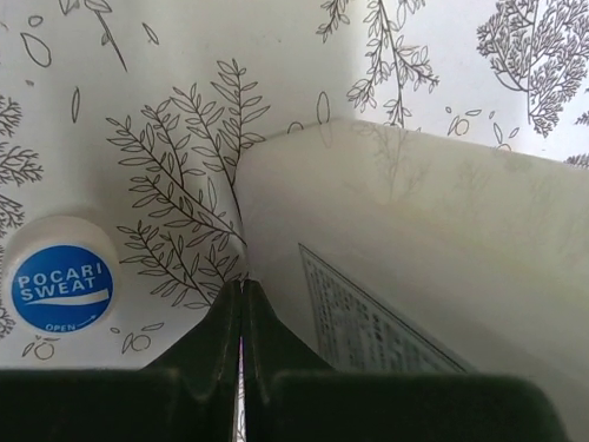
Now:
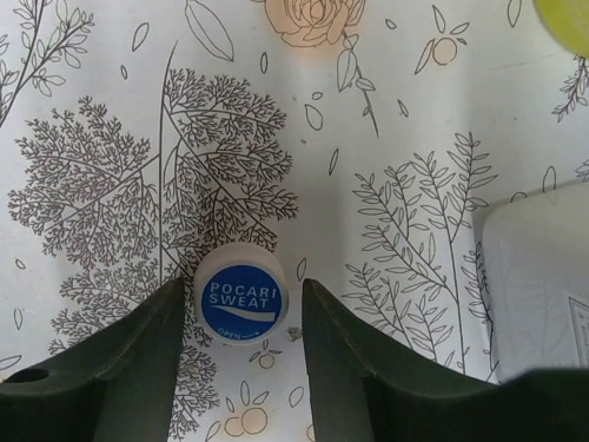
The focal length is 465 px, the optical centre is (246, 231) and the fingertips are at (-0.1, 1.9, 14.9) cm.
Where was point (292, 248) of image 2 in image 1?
[45, 216]
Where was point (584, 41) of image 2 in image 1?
out of view
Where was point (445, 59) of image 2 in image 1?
out of view
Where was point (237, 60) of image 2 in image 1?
out of view
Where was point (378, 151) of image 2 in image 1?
[130, 88]
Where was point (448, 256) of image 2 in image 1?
[231, 200]
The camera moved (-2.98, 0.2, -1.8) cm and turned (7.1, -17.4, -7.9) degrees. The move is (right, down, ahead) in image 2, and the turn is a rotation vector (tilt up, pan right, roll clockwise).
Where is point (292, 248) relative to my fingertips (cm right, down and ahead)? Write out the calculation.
Same point in image 1: (45, 216)
Lens distortion: small
Without the rotation = (45, 216) rotated by (-7.1, 17.4, 7.9) degrees = (197, 257)
Shift in x = 197 - 292 = -95 px
Pixels from centre = 197 - 246 = -49 px
Depth = (focal length · move right - pixels from centre · move ahead) / shift = (465 · (-2.98) - (-49) · (-1.8)) / (-95) = (-1385.7 - 88.2) / (-95) = -1473.9 / (-95) = 15.5 cm
Right of the camera = (x - centre x) · depth / focal length = (292 - 246) · 15.5 / 465 = 1.5 cm
Down from the camera = (y - centre y) · depth / focal length = (248 - 231) · 15.5 / 465 = 0.6 cm
Offset = (right, down, depth) - fingertips = (1.5, 0.6, 15.5) - (-0.1, 1.9, 14.9) = (1.6, -1.3, 0.6) cm
Between the fingers? maybe
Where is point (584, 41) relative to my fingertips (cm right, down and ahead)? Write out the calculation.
Same point in image 1: out of view, so can't triangulate
Estimated depth ≈ 13.2 cm
Right of the camera ≈ 9.8 cm
Down from the camera ≈ -5.5 cm
Offset = (right, down, depth) - fingertips = (9.8, -5.5, 13.2) - (-0.1, 1.9, 14.9) = (9.9, -7.4, -1.7) cm
Between the fingers? no
